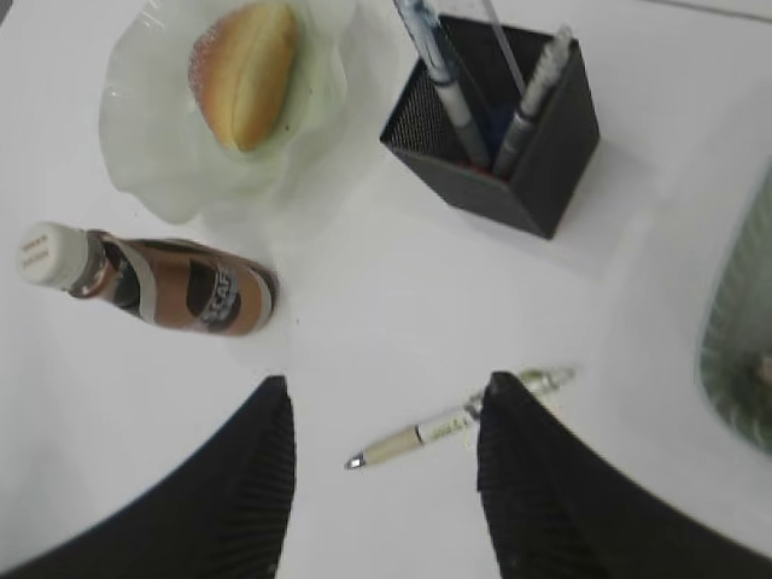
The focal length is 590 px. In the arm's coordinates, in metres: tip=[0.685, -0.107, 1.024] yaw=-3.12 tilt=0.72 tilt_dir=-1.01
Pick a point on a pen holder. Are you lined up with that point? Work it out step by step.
Pen holder: at (497, 118)
Spot straight below the gripper: (544, 376)
Error right in the image ≈ -0.021 m
Error up in the image ≈ 0.156 m
Image right, in the arm's axes = (cos(yaw), sin(yaw)) = (cos(-3.12), sin(-3.12)) = (-1.000, -0.022)
Image up, in the arm's axes = (-sin(yaw), cos(yaw)) = (0.022, -1.000)
Move = error right × image right + error up × image up = -0.021 × (-1.000, -0.022) + 0.156 × (0.022, -1.000) = (0.024, -0.156) m
New position = tip + move = (0.685, -0.107) + (0.024, -0.156) = (0.709, -0.263) m
Length of the move = √(0.024² + (-0.156)²) = 0.158 m
Lined up (within 0.02 m)? 0.158 ≥ 0.02, so no
